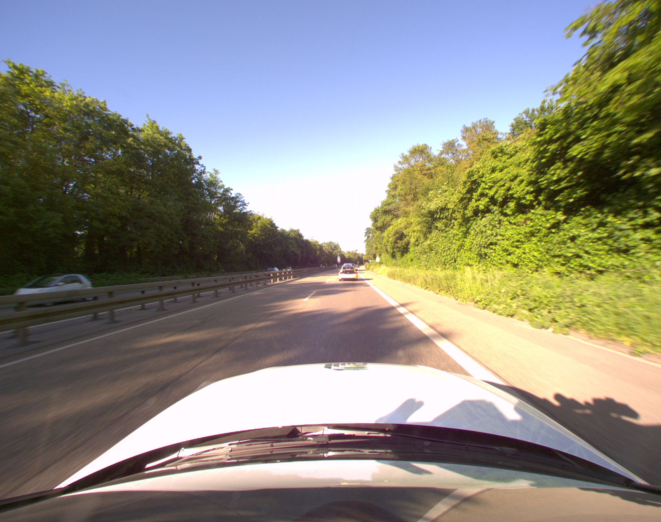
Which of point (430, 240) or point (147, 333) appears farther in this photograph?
point (430, 240)

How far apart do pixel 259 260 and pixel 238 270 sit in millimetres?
13161

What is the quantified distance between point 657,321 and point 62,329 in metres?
13.2

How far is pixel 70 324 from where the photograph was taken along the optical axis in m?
8.62

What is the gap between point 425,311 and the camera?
8.23 m

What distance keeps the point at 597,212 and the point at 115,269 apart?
37.1 m

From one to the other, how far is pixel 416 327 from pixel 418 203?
1770cm

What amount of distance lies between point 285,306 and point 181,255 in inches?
1359

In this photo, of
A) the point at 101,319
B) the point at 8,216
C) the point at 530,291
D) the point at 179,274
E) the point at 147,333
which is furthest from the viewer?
the point at 179,274

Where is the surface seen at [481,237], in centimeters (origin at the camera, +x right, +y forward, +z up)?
(850, 1437, 133)

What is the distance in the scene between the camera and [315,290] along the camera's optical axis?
15.8 metres

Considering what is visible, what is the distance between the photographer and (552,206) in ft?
32.3

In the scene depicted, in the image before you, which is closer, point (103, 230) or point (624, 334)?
point (624, 334)

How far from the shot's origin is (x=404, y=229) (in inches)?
1300

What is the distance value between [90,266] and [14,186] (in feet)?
32.5

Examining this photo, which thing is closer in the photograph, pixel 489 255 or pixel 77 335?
pixel 77 335

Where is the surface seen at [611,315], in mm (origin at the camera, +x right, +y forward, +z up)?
(5437, 4830, -1042)

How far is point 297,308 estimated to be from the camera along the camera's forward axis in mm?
9327

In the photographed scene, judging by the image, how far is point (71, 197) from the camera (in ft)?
69.7

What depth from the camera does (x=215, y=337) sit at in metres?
5.77

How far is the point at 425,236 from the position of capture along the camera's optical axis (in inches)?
997

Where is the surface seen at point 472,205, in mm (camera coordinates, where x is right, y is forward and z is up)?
(7924, 14282, 3045)

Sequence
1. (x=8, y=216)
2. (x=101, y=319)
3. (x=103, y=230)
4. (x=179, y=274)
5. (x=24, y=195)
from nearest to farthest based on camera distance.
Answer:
(x=101, y=319) < (x=8, y=216) < (x=24, y=195) < (x=103, y=230) < (x=179, y=274)
